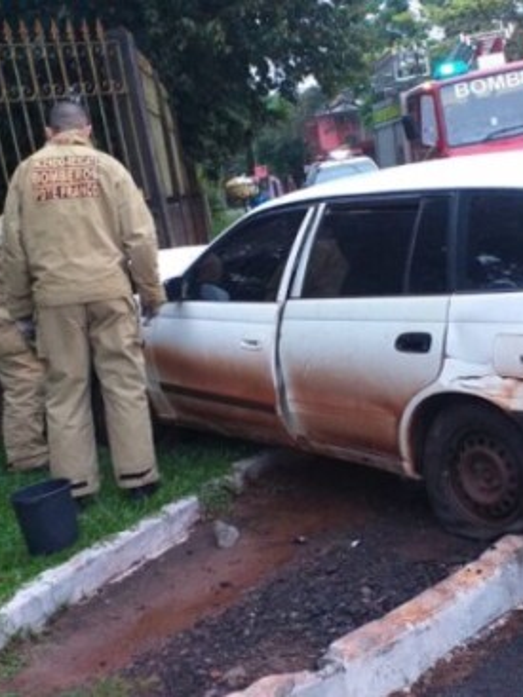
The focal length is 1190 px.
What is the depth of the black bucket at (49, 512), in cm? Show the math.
Edges: (37, 482), (60, 551)
Real size ≈ 29.3 cm
Apparent size = sqrt((60 - 37)^2 + (551 - 482)^2) = 73 px
Depth = focal length * real size / apparent size = 1190 * 29.3 / 73 = 477.6 cm
